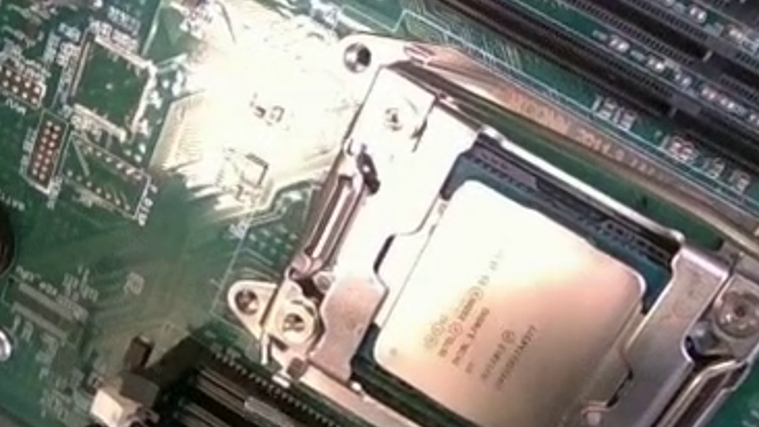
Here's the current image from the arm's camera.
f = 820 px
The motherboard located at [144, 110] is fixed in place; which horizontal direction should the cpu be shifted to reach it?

Left.

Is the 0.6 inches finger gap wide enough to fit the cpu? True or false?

False.

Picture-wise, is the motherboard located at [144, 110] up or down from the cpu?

Up.

